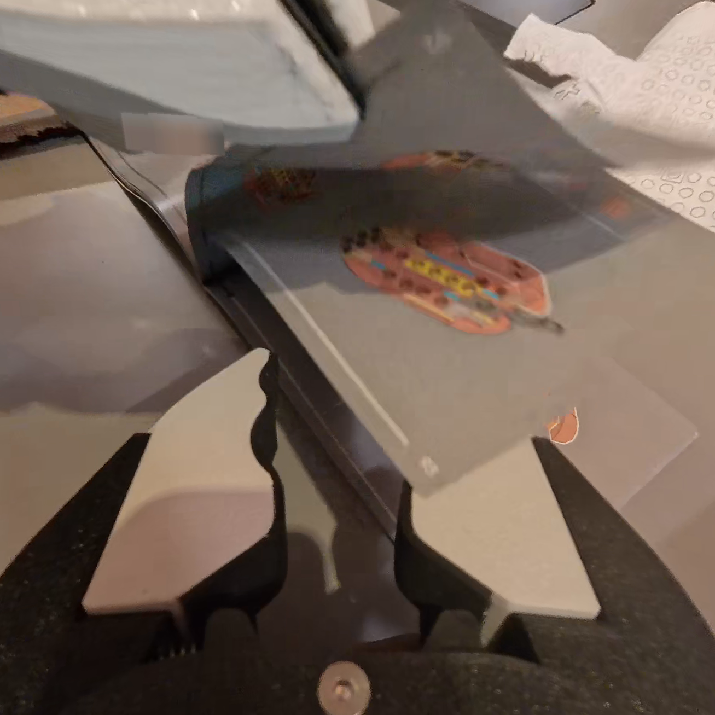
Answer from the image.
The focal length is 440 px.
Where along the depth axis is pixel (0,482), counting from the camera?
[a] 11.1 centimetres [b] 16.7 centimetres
b
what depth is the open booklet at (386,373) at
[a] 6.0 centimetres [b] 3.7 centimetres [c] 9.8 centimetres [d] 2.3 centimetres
c
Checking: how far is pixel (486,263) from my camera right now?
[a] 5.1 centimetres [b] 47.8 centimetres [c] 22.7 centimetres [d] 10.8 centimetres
d
